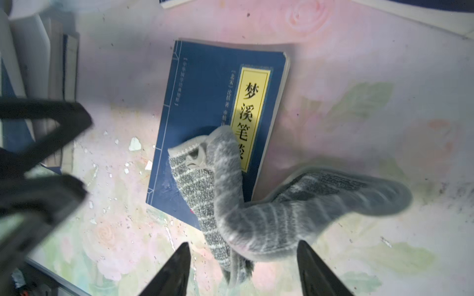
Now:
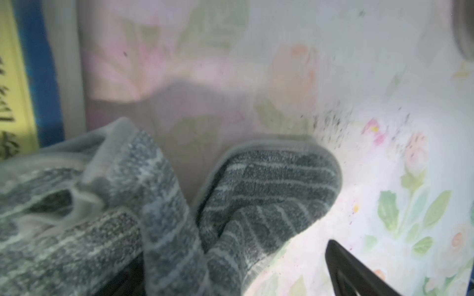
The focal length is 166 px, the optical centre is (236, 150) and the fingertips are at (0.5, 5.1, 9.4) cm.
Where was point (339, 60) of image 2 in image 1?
out of view
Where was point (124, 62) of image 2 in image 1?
[295, 119]
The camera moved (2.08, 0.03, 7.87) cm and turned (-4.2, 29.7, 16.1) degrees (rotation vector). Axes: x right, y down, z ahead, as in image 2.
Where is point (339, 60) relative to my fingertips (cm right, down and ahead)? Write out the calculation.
Same point in image 1: out of view, so can't triangulate
Estimated depth: about 13.1 cm
Right of the camera: about 8.2 cm
Down from the camera: about -6.6 cm
Offset = (right, down, depth) - fingertips = (8.2, -6.6, 13.1) - (0.5, 5.1, 9.4) = (7.7, -11.7, 3.7) cm
Between the fingers? no
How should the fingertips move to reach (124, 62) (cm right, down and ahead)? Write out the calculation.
Same point in image 1: (295, 119)
Lens distortion: small
Without the rotation = (295, 119) rotated by (4.2, -29.7, -16.1) degrees = (195, 104)
Disparity in x = 195 - 124 = 71 px
Pixels from centre = 195 - 236 = -41 px
Depth = (focal length * move right - pixels from centre * move ahead) / disparity = (166 * 2.08 - (-41) * 7.87) / 71 = (345.28 - (-322.67)) / 71 = 667.95 / 71 = 9.4 cm
Right of the camera: about -6.3 cm
Down from the camera: about -4.6 cm
Offset = (right, down, depth) - fingertips = (-6.3, -4.6, 9.4) - (0.5, 5.1, 9.4) = (-6.8, -9.7, 0.0) cm
Between the fingers? no
